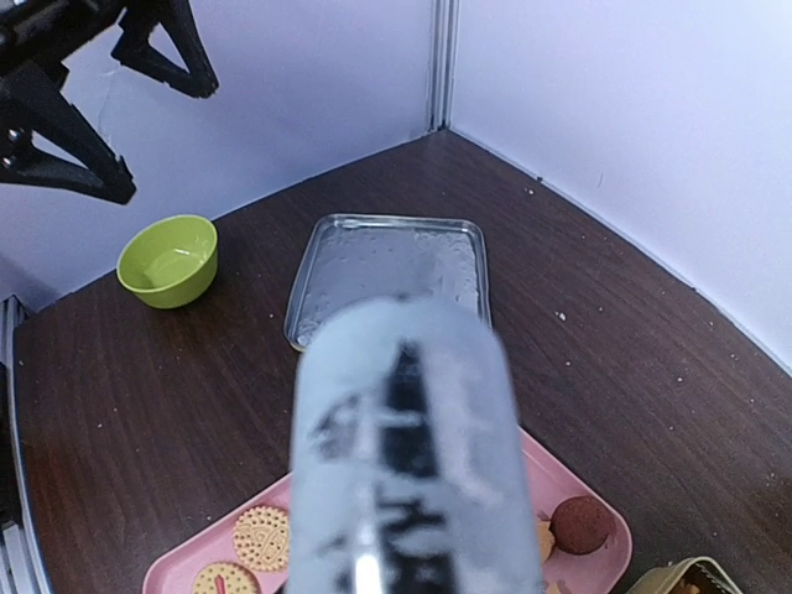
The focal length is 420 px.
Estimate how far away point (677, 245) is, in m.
0.449
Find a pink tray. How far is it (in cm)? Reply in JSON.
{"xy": [592, 574], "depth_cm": 23.0}
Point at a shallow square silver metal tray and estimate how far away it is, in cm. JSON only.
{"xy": [361, 256], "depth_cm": 43.8}
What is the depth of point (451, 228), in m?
0.476
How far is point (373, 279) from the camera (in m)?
0.419
